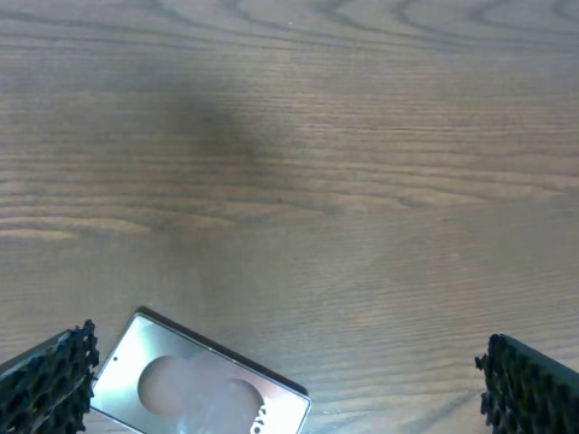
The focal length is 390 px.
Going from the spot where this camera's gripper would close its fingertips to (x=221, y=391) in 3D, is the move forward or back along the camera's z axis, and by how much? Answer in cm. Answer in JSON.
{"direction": "forward", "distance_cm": 22.0}

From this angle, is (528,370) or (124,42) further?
(124,42)

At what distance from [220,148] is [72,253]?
16.0cm

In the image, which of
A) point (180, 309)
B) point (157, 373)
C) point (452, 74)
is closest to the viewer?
point (157, 373)

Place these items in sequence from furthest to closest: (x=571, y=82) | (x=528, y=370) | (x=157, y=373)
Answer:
1. (x=571, y=82)
2. (x=157, y=373)
3. (x=528, y=370)

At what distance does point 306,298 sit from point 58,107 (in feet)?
0.96

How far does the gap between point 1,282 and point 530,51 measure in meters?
0.63

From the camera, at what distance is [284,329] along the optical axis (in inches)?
13.64

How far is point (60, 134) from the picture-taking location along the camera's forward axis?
0.36 m

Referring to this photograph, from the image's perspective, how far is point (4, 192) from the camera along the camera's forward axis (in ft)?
1.11

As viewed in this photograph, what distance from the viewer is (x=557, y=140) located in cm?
46.2

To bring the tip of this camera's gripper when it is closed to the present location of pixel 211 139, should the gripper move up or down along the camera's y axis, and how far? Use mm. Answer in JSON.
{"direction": "up", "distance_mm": 110}

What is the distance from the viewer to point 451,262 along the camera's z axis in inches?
15.46

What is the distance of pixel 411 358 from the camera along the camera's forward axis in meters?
0.36

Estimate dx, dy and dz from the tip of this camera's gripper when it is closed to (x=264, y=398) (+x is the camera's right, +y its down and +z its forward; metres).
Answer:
(-0.021, 0.114, 0.223)

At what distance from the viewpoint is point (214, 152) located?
38.2 cm

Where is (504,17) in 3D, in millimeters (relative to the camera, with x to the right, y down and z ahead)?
(284, -263, 506)

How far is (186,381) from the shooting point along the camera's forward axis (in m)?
0.31

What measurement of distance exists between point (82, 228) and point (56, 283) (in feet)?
0.16

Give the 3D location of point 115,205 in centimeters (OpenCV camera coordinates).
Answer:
(-15.5, -1.0, 35.2)

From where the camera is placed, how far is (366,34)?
0.46 metres

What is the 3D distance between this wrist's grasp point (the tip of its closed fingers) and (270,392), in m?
0.25

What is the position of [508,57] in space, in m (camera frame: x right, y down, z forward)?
(0.277, -0.202, 0.486)

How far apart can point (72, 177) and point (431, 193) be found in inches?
13.72

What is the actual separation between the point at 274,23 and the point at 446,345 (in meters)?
0.39

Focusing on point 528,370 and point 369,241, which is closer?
point 528,370

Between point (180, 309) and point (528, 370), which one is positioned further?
point (180, 309)
